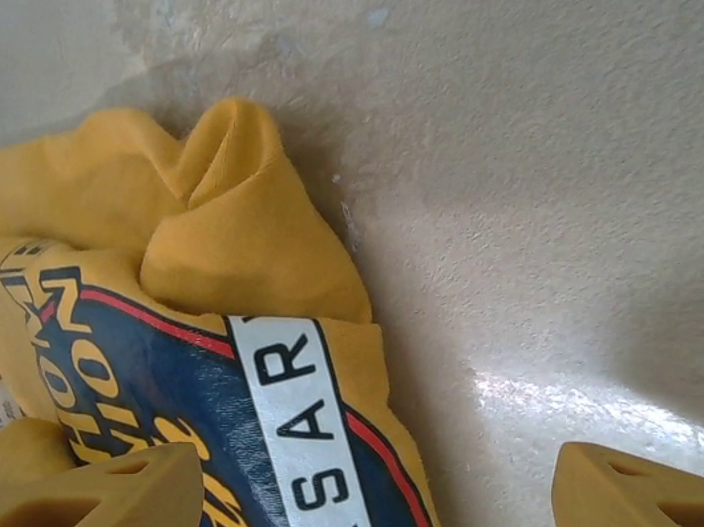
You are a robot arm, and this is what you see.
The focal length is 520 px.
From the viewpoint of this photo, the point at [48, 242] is 0.164 m away.
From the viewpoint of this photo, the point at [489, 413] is 0.121 m away.
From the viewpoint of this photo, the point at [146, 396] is 0.129 m away.
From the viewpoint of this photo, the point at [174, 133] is 0.160 m away.
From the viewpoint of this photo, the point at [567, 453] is 0.083 m away.
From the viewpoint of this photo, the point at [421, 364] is 0.129 m away.
